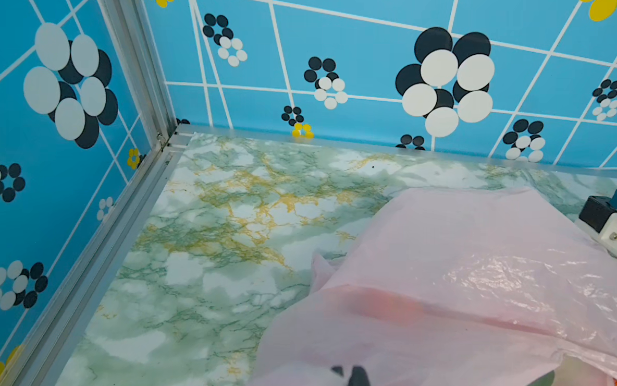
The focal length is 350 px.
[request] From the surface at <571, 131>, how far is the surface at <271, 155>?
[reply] Roughly 50.1 centimetres
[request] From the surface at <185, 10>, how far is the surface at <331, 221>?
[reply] Roughly 34.6 centimetres
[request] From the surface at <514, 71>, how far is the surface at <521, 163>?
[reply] Roughly 15.9 centimetres
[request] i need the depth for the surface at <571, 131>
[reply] Roughly 54.5 centimetres
